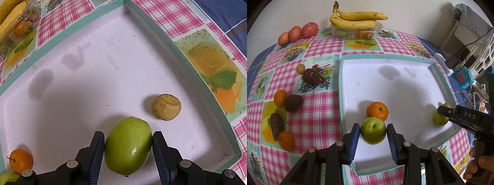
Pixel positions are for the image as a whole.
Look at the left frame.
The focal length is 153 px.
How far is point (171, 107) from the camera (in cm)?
12.5
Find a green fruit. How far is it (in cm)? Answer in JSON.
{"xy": [128, 148], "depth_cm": 10.8}
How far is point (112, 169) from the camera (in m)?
0.11
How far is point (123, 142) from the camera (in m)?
0.11
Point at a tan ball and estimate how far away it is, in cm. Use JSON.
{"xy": [166, 107], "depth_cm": 12.6}
